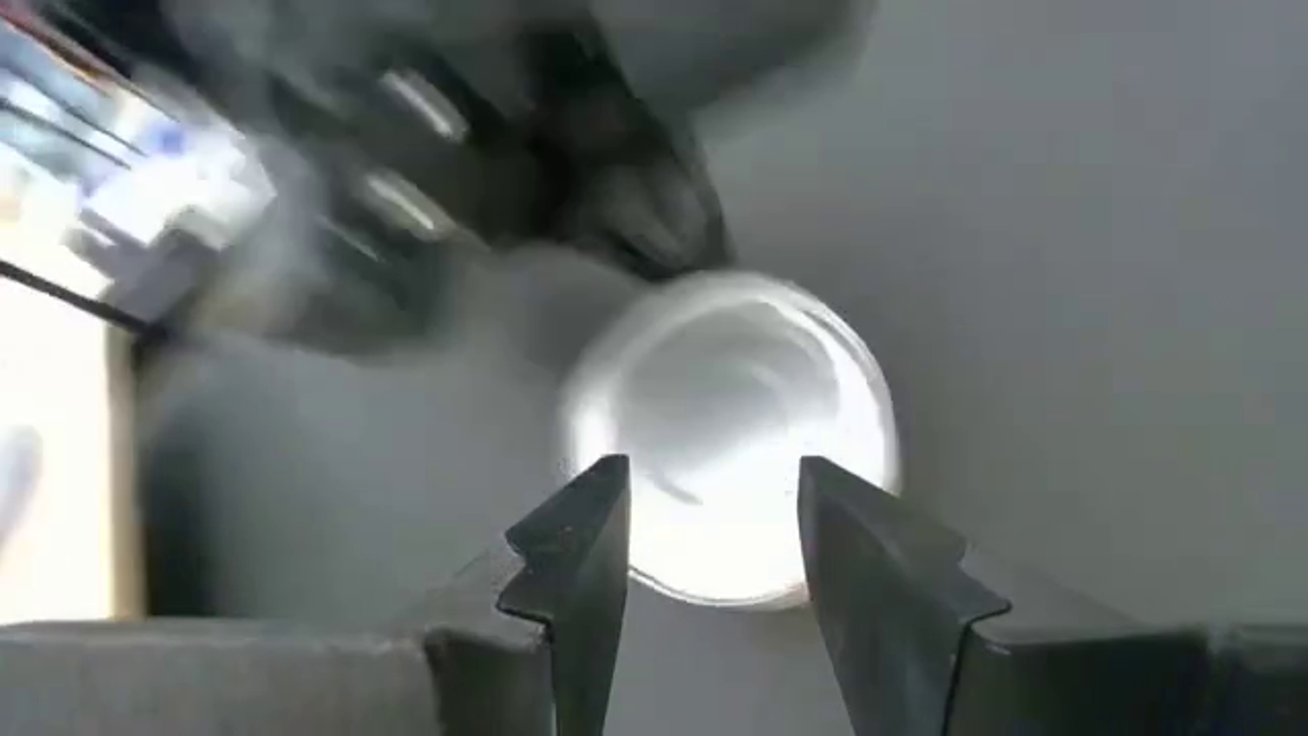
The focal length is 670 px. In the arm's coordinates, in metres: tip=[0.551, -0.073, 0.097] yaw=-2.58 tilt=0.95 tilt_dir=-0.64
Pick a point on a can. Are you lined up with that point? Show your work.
Can: at (738, 409)
Going straight down, the gripper lands at: (849, 589)
Gap right in the image ≈ -0.018 m
Gap up in the image ≈ 0.047 m
Image right, in the arm's axes = (cos(yaw), sin(yaw)) = (cos(-2.58), sin(-2.58)) = (-0.846, -0.533)
Image up, in the arm's axes = (-sin(yaw), cos(yaw)) = (0.533, -0.846)
Move = gap right × image right + gap up × image up = -0.018 × (-0.846, -0.533) + 0.047 × (0.533, -0.846) = (0.040, -0.030) m
Target = tip + move = (0.551, -0.073) + (0.040, -0.030) = (0.591, -0.103) m
Length of the move = √(0.040² + (-0.030)²) = 0.050 m
Lined up (within 0.02 m)? 0.050 ≥ 0.02, so no
